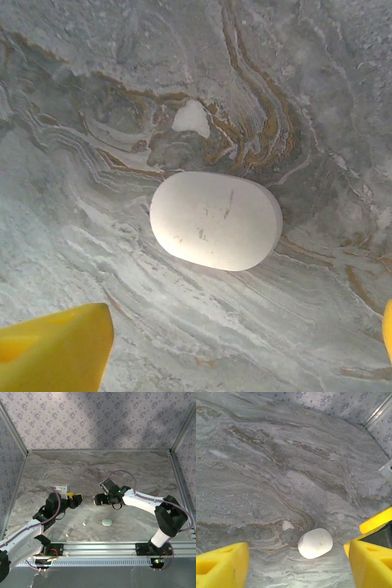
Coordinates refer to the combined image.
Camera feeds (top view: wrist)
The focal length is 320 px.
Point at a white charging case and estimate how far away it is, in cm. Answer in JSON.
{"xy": [216, 220], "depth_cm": 14.4}
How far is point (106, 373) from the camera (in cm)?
18.5
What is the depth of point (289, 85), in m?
0.15
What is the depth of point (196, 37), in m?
0.16
